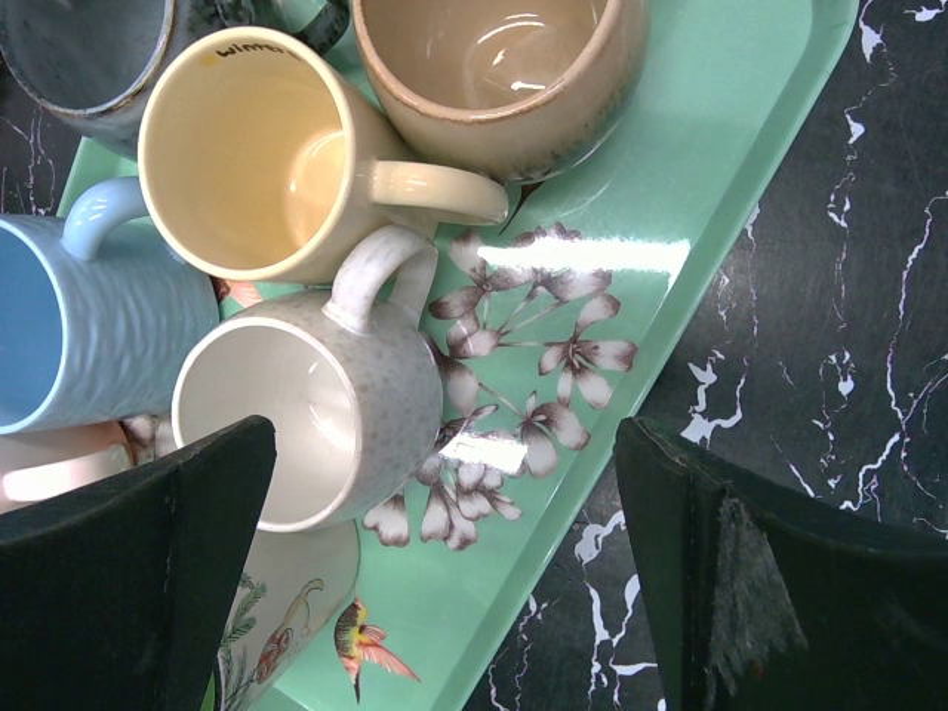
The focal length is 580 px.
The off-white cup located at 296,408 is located 14.9 cm from the end effector's fingertips.
